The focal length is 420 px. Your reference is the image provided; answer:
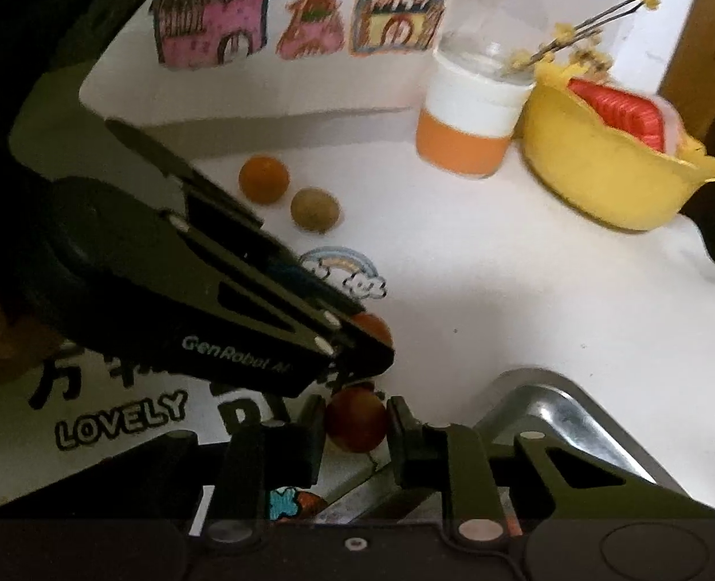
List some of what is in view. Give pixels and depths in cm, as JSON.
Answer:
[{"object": "metal tray", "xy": [551, 403], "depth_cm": 19.4}]

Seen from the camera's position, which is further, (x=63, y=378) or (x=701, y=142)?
(x=701, y=142)

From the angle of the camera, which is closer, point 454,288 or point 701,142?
point 454,288

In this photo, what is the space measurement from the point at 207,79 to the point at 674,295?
397 mm

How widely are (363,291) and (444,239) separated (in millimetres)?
78

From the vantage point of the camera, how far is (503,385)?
19.5 centimetres

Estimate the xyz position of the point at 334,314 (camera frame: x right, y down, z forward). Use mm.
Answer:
(-8, 9, 154)

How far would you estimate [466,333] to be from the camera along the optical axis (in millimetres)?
228

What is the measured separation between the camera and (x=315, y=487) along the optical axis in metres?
0.159

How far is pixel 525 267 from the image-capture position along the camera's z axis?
0.276m

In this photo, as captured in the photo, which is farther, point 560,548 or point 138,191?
point 138,191

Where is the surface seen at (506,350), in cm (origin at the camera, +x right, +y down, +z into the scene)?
(8.2, 3.3, 22.5)

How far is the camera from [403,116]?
355mm

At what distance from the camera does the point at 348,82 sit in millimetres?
300

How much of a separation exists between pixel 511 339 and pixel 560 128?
18.3 centimetres

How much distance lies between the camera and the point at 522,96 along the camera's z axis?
281mm

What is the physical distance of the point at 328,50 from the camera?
27.1 cm

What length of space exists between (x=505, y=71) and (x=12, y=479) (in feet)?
1.262
